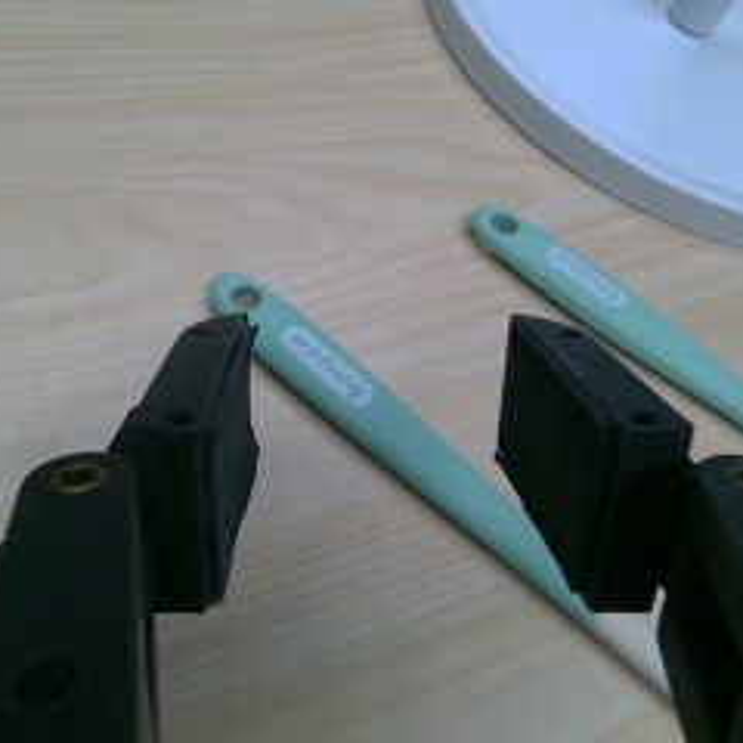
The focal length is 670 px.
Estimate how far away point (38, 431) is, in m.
0.134
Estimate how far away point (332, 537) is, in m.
0.138
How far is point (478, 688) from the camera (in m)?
0.129
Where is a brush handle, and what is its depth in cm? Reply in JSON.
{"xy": [298, 351], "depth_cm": 14.9}
